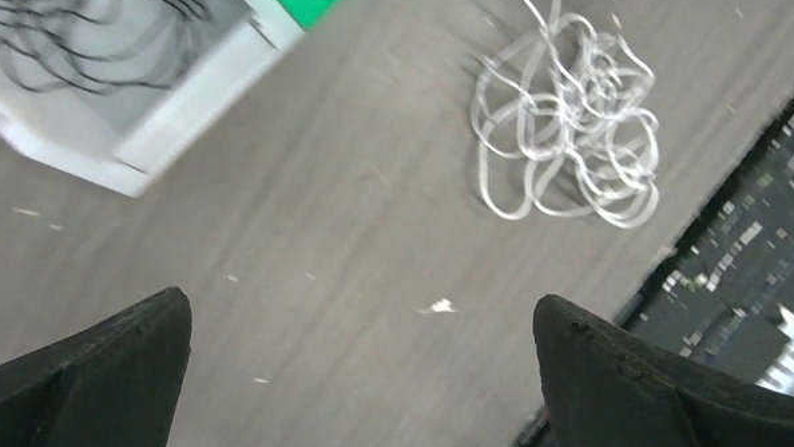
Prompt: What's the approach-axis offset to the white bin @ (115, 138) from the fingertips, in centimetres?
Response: 14.2 cm more.

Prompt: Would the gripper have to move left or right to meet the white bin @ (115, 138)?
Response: From what I can see, left.

